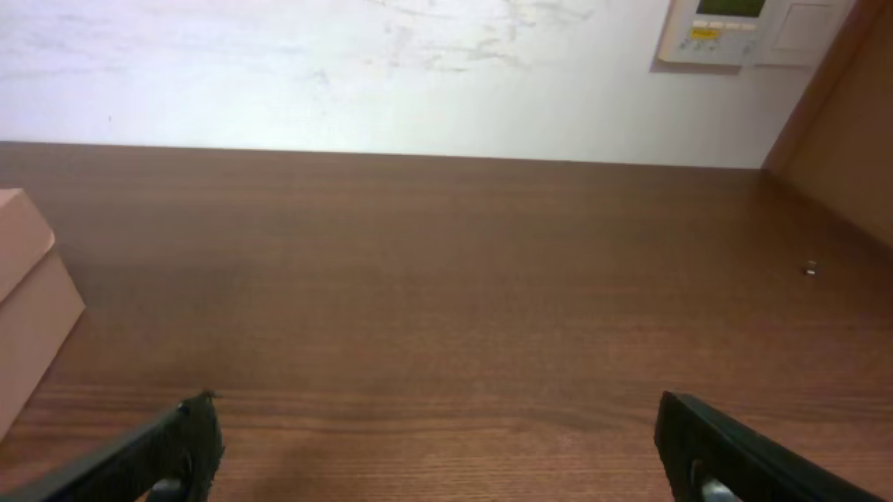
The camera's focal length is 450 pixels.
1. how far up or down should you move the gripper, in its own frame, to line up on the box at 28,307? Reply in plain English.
The up/down move of the end effector in its own frame that lines it up with the box at 28,307 is 7.5 cm down.
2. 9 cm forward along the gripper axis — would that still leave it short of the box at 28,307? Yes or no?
Yes.
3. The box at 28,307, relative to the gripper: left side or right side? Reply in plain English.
Relative to the end effector, the box at 28,307 falls on the left.
